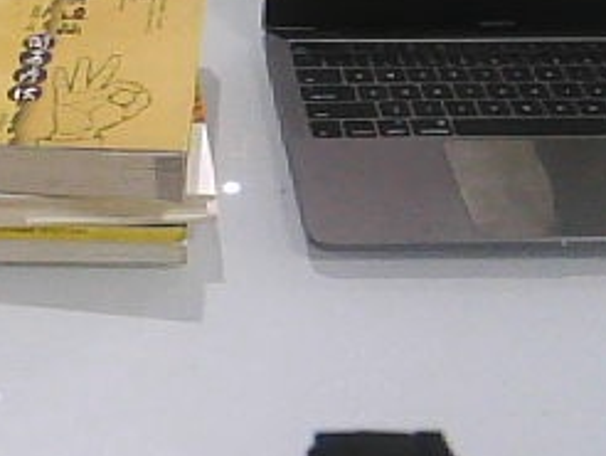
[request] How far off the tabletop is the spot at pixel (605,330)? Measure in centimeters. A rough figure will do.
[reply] 0 centimeters
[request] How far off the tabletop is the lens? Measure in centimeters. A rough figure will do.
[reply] 39 centimeters
